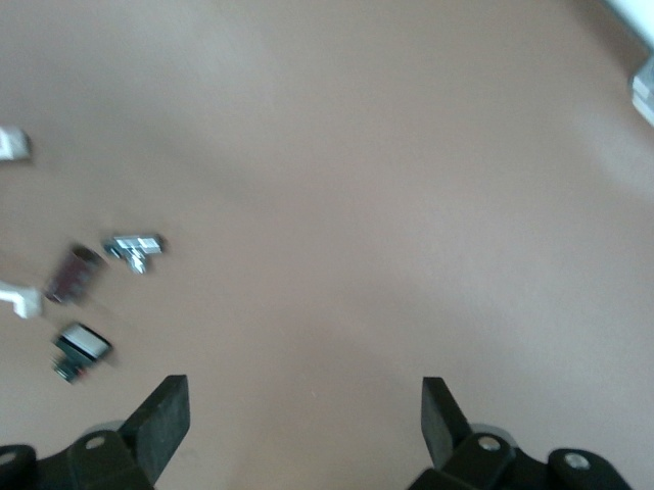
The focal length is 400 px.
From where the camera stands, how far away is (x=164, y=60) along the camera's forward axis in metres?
0.404

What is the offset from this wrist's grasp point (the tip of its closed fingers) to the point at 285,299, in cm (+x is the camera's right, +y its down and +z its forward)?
(-4.0, -0.5, 28.6)

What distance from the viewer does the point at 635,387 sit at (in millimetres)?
473

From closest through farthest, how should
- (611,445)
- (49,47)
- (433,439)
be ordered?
(433,439), (49,47), (611,445)

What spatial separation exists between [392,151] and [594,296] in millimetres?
287

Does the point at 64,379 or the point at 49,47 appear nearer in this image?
the point at 49,47

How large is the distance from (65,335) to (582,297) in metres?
0.581

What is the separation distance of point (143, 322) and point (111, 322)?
3.7 cm

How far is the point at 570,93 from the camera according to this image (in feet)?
1.351

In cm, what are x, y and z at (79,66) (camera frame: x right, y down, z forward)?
(-25.9, -18.8, 40.4)

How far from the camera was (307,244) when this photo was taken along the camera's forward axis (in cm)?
43.8

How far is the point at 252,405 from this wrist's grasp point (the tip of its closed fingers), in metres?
0.344

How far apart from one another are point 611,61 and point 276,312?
1.458ft

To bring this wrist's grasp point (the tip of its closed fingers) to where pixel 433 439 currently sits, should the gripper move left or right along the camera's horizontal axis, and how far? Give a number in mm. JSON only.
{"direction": "right", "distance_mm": 46}

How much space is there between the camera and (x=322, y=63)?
0.405 m

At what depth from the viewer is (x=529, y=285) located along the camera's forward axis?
17.67 inches

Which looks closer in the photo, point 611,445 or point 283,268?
point 283,268

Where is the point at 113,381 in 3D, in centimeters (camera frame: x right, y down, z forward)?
(-25.7, 15.7, 46.7)

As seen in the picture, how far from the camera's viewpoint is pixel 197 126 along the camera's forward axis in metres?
0.415

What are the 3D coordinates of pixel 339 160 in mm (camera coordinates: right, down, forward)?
(10, -95, 423)

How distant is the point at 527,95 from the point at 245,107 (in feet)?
0.970

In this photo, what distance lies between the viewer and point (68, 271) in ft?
1.369

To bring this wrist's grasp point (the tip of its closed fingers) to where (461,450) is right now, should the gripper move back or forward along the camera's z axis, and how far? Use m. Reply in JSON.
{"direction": "back", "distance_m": 0.059}

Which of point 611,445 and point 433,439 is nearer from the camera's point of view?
point 433,439

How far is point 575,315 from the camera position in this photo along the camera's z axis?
456 mm

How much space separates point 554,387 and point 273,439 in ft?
1.134

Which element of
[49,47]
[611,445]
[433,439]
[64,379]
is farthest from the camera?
[611,445]
